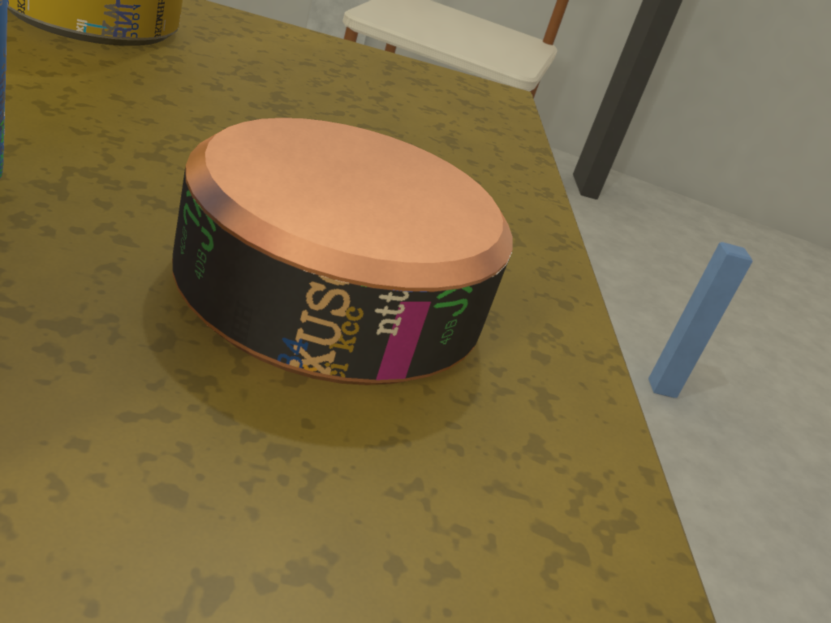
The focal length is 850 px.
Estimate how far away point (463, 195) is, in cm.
22.9
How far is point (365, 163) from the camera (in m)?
0.229
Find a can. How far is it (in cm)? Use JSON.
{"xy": [337, 251], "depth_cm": 18.4}
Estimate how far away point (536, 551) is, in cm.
17.5
